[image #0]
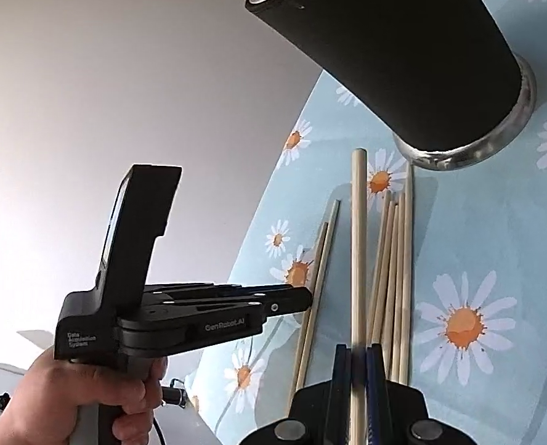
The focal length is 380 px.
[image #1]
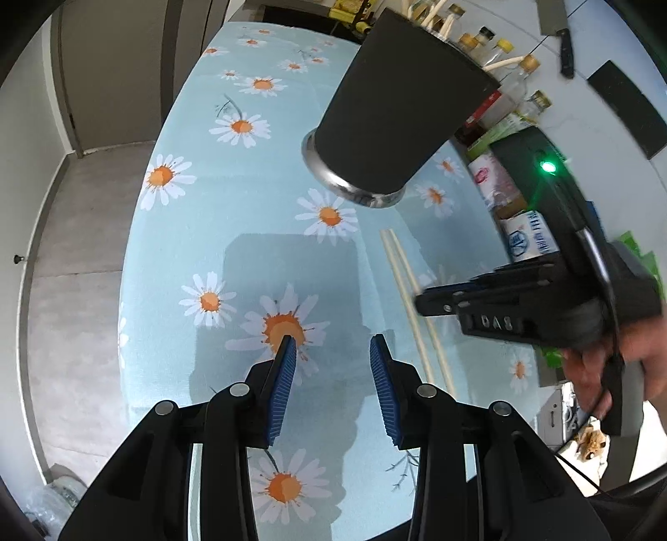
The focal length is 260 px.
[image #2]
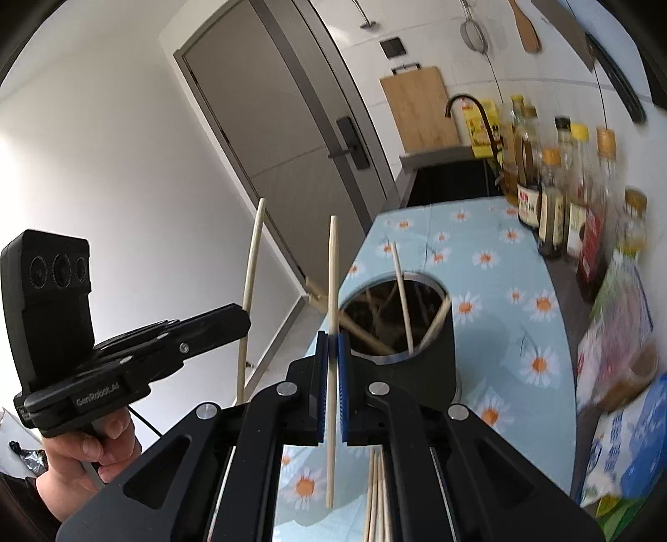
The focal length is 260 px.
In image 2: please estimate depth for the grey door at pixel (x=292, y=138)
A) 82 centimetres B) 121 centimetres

B

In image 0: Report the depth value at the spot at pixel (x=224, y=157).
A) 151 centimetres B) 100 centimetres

A

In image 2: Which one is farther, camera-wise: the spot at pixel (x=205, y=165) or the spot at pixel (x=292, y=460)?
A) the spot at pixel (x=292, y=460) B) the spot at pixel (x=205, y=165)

B

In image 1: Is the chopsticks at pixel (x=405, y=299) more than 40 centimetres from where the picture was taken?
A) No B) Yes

A

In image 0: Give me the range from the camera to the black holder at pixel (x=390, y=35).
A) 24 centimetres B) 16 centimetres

B

